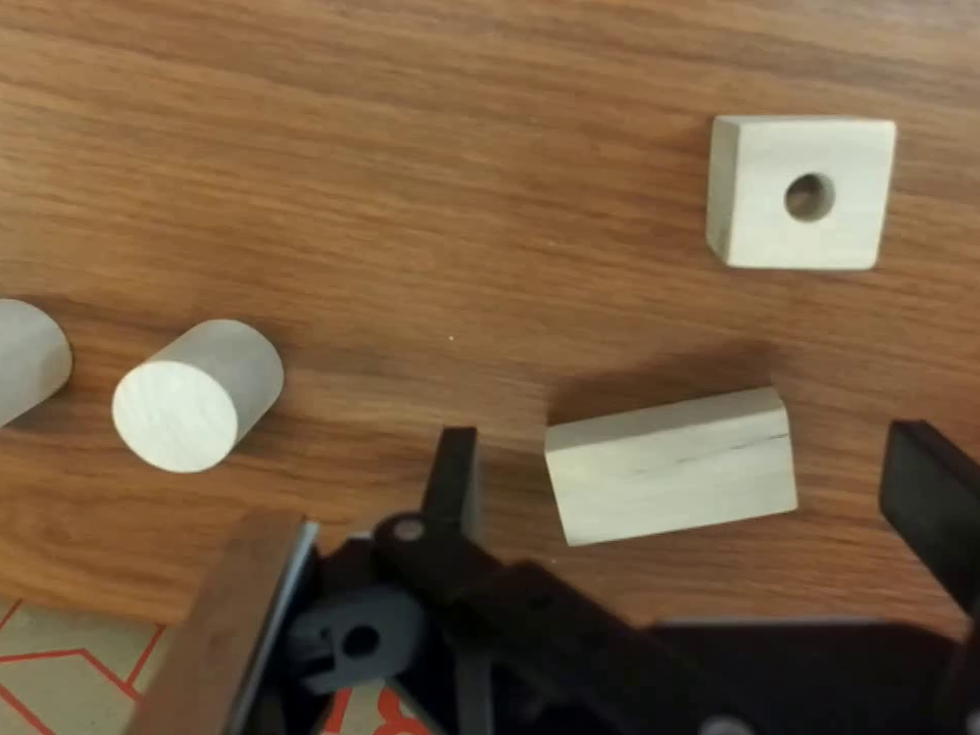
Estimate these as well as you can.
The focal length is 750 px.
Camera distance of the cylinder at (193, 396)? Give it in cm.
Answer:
From the viewpoint of this photo, the cylinder at (193, 396) is 17.3 centimetres away.
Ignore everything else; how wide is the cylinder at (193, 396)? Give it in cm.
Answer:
Width-wise, the cylinder at (193, 396) comes in at 2.7 centimetres.
